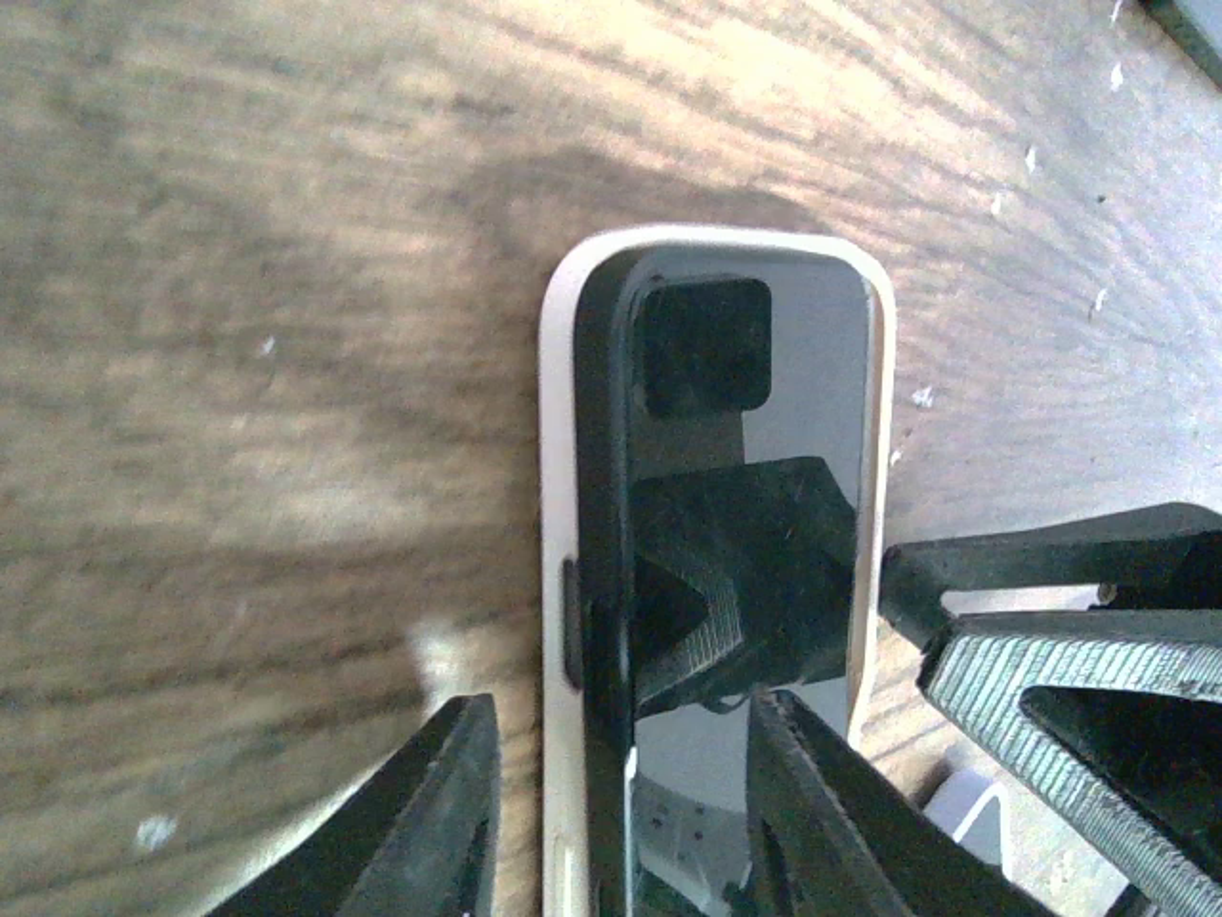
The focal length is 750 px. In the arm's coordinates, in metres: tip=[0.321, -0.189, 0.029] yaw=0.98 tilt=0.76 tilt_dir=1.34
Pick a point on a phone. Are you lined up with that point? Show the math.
Phone: pixel (718, 358)
Where the gripper would land, going straight down: (600, 724)
Error right in the picture ~ 0.017 m
Error up in the picture ~ 0.047 m
Picture right, in the arm's axes = (cos(yaw), sin(yaw)) = (cos(0.98), sin(0.98)) = (0.557, 0.830)
Picture up, in the arm's axes = (-sin(yaw), cos(yaw)) = (-0.830, 0.557)
Move = error right * picture right + error up * picture up = 0.017 * (0.557, 0.830) + 0.047 * (-0.830, 0.557) = (-0.030, 0.040) m
New position = tip + move = (0.321, -0.189) + (-0.030, 0.040) = (0.291, -0.149) m
Distance to move = sqrt((-0.030)**2 + 0.040**2) = 0.050 m
Lined up (within 0.02 m)? 0.050 >= 0.02, so no
